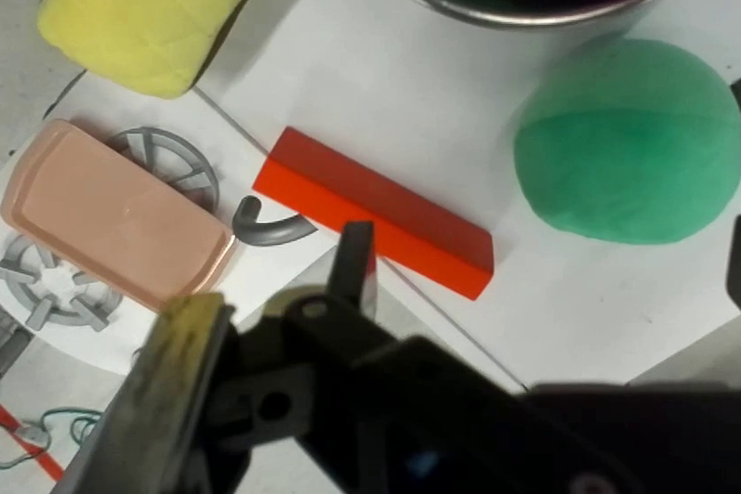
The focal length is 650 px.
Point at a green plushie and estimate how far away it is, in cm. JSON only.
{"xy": [631, 130], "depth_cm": 17.9}
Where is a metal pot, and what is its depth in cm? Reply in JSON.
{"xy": [472, 5], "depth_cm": 17.1}
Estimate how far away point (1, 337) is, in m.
1.260
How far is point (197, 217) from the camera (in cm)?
67.2
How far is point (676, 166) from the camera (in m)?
0.178
